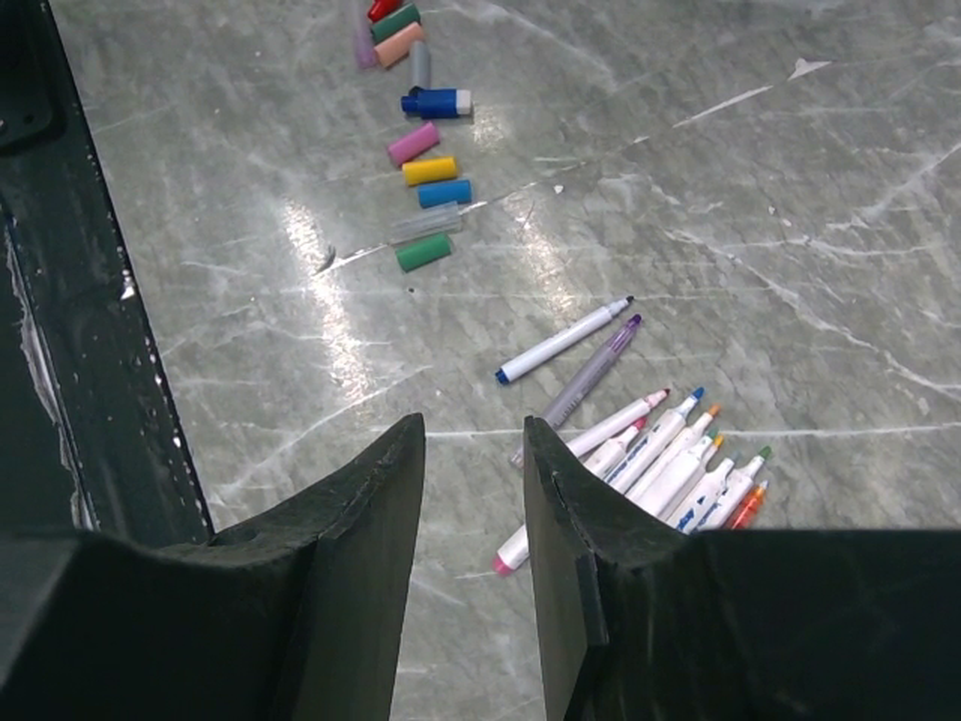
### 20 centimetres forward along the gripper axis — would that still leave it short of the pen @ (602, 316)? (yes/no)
No

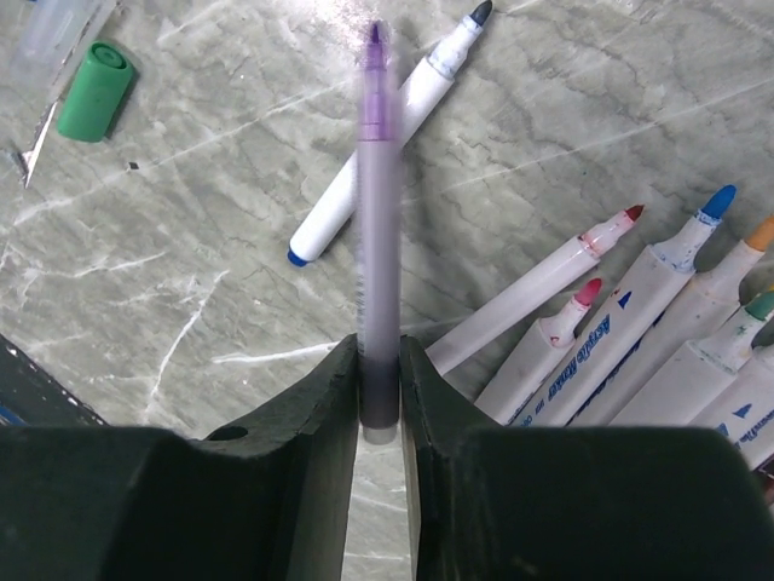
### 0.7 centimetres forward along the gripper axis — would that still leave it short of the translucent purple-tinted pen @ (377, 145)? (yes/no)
Yes

